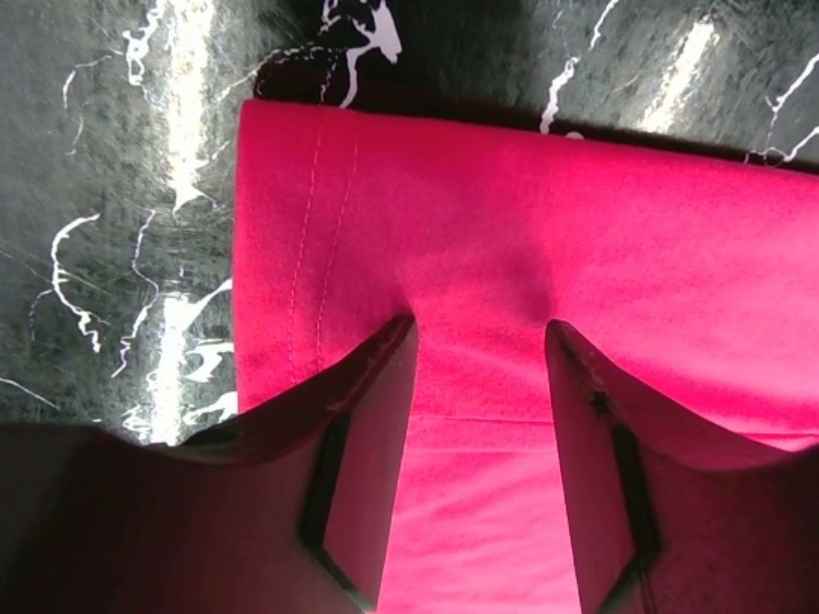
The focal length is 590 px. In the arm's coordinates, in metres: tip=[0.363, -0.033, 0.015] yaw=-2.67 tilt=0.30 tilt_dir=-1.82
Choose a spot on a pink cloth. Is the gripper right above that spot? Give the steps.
Pink cloth: pixel (785, 301)
Going straight down, the gripper lands at: (473, 323)
Offset right in the image ≈ 0.091 m
Offset up in the image ≈ -0.005 m, after correcting for the viewing angle (in raw pixels, the point is above the landing spot)
Image right, in the arm's axes = (cos(yaw), sin(yaw)) = (cos(-2.67), sin(-2.67)) = (-0.891, -0.454)
Image up, in the arm's axes = (-sin(yaw), cos(yaw)) = (0.454, -0.891)
Move = offset right × image right + offset up × image up = 0.091 × (-0.891, -0.454) + (-0.005) × (0.454, -0.891) = (-0.083, -0.037) m
New position = tip + move = (0.363, -0.033) + (-0.083, -0.037) = (0.280, -0.070) m
Distance to move = √((-0.083)² + (-0.037)²) = 0.091 m
Lined up (within 0.02 m)? 0.091 ≥ 0.02, so no
